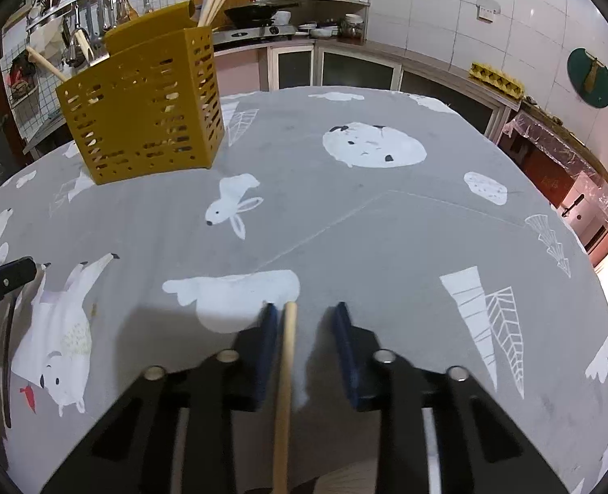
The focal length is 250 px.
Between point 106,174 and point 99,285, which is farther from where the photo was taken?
point 106,174

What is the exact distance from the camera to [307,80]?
1.254 m

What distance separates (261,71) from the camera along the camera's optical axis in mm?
1058

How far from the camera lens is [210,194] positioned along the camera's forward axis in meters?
0.184

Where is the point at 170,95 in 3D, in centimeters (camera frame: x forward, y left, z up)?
(15.2, 10.7, 12.1)

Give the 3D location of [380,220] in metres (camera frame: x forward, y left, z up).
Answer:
(0.170, -0.054, 0.018)

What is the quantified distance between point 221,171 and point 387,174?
0.476 ft

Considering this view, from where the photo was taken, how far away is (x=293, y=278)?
5.58 inches

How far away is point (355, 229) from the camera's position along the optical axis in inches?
6.49

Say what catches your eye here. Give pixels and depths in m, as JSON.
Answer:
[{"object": "round table", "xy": [385, 221], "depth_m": 0.170}, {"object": "wooden chopstick", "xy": [285, 367], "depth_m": 0.110}]

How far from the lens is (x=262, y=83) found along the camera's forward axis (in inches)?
43.95

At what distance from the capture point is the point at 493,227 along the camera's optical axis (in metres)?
0.170

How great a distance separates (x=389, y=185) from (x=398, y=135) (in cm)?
10.5

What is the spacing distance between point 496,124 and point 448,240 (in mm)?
976

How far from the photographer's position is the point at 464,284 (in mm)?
138

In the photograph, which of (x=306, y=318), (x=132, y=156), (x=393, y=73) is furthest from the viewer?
(x=393, y=73)

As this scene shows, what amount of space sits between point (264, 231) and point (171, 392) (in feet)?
0.384

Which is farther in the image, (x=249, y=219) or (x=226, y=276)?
(x=249, y=219)
